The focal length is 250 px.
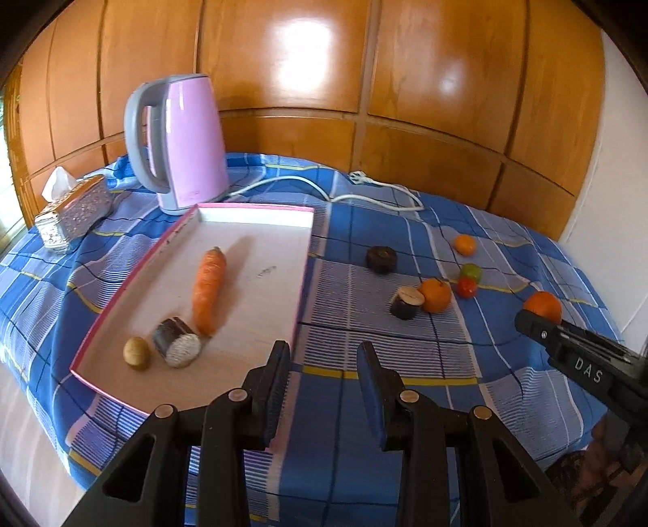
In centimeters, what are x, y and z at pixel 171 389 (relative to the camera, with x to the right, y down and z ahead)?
(-11.8, 8.4, 15.7)

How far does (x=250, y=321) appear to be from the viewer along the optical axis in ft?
0.717

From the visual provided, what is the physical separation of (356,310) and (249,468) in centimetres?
17.4

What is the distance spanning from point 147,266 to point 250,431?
0.256 metres

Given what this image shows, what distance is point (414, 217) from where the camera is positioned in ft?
1.380

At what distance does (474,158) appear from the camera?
1.526 ft

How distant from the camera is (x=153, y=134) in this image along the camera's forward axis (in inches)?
10.29

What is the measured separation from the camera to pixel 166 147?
28.2cm

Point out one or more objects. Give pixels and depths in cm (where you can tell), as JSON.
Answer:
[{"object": "silver tissue box", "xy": [73, 211]}, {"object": "small orange", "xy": [464, 244], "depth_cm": 35.0}, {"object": "carrot", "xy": [208, 290], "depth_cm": 21.6}, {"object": "small yellowish fruit", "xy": [137, 352], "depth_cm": 15.7}, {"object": "green fruit", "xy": [470, 273], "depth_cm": 28.8}, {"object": "pink kettle", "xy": [177, 142], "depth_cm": 28.6}]

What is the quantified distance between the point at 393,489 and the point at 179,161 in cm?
46.2

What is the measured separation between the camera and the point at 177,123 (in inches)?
10.57

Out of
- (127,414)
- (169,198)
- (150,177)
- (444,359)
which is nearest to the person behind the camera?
(127,414)

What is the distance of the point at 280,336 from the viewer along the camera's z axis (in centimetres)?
21.1

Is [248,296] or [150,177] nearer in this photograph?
[248,296]

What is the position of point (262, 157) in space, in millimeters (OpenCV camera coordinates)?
(-132, -277, 495)

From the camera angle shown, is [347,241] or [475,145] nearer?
[347,241]

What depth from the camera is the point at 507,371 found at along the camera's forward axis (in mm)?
184

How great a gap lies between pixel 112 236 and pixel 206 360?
346 millimetres
